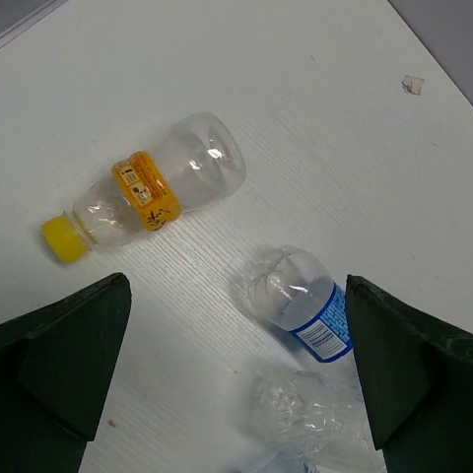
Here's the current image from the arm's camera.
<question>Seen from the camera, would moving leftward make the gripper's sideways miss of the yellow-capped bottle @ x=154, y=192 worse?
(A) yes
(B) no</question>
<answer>B</answer>
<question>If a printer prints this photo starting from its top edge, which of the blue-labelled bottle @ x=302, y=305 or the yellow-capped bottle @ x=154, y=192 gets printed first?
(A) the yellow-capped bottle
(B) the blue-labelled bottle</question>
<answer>A</answer>
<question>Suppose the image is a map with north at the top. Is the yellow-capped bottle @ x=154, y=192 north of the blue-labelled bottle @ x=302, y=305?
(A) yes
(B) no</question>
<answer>A</answer>
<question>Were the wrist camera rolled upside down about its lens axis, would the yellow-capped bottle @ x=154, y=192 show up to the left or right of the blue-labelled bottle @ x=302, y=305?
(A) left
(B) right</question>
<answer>B</answer>
